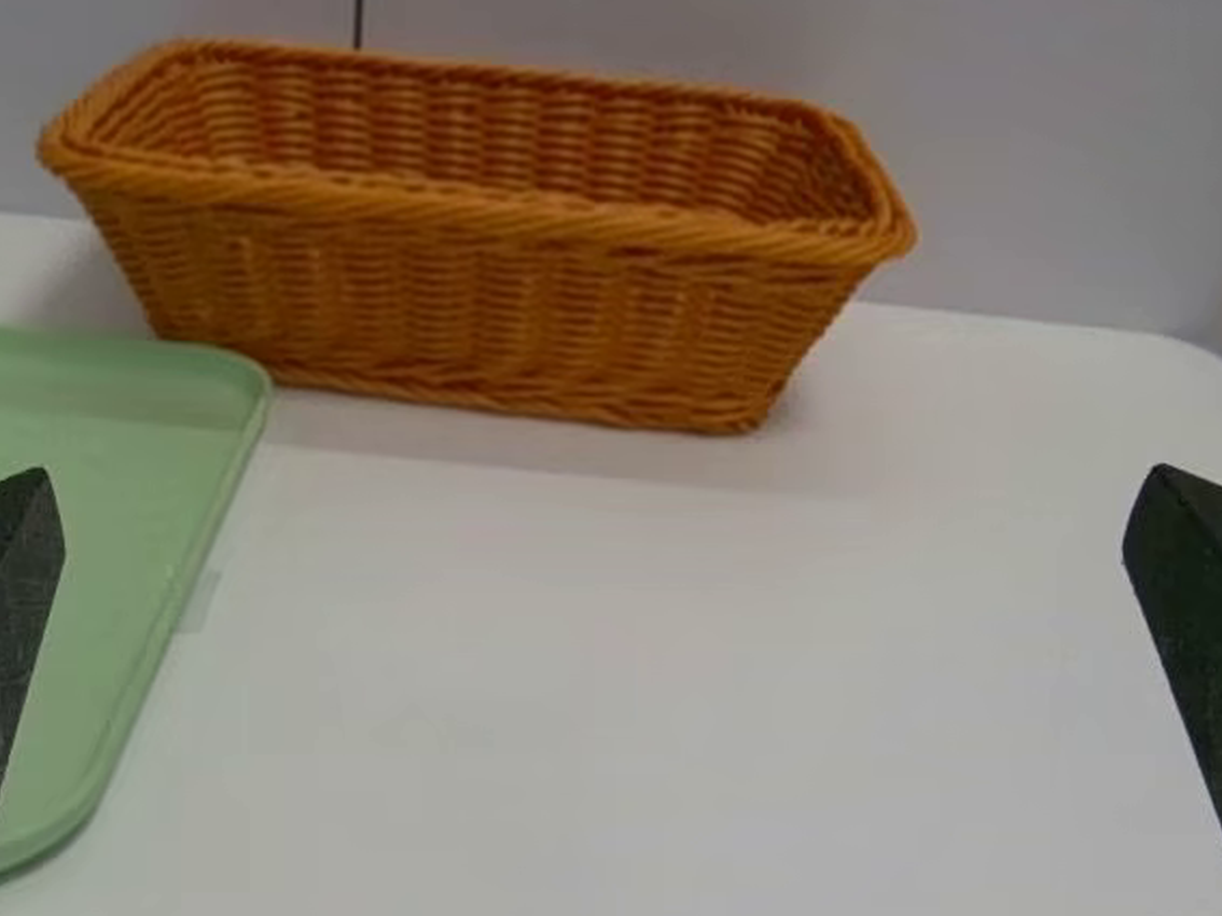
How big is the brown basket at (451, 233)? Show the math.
Actual size ~ 25.3 cm
Edges: (79, 195), (864, 277)
Apparent size = sqrt((864 - 79)**2 + (277 - 195)**2) = 789 px
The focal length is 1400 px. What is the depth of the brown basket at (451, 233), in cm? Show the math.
Distance from the camera = focal length * actual size / apparent size = 1400 * 25.3 / 789 = 44.9 cm
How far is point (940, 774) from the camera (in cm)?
34.8
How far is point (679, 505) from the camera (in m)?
0.456
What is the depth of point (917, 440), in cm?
51.5
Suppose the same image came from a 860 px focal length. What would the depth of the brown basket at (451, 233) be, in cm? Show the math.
Distance from the camera = focal length * actual size / apparent size = 860 * 25.3 / 789 = 27.6 cm
